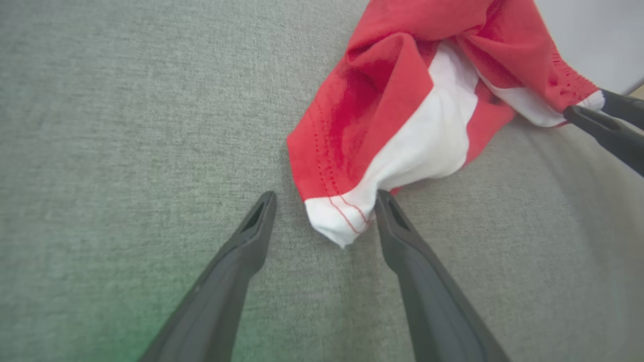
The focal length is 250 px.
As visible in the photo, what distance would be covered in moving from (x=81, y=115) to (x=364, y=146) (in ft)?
0.370

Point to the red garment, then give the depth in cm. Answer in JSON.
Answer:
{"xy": [403, 100], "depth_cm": 10.3}

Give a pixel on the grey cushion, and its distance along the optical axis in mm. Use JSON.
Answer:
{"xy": [126, 126], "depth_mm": 94}

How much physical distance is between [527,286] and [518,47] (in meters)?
0.136

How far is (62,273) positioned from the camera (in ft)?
0.238

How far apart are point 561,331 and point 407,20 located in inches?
7.29

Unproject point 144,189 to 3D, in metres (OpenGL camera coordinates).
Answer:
(-0.066, 0.001, -0.089)

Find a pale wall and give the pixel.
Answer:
(593, 34)

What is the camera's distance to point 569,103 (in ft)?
0.554

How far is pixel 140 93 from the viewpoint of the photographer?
101 millimetres

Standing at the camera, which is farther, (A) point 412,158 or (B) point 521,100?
(B) point 521,100

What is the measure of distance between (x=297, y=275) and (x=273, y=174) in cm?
4.4

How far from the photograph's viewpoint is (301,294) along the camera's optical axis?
0.094m

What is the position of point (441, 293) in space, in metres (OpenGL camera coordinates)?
(0.031, -0.027, -0.064)

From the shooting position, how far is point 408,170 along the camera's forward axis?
10.3 centimetres

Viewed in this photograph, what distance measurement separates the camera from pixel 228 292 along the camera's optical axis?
0.211 ft

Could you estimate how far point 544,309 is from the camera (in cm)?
13.1

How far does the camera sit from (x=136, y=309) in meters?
0.076

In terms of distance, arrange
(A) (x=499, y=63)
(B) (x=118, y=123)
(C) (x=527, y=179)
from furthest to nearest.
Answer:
1. (C) (x=527, y=179)
2. (A) (x=499, y=63)
3. (B) (x=118, y=123)

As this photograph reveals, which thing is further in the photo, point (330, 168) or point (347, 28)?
point (347, 28)
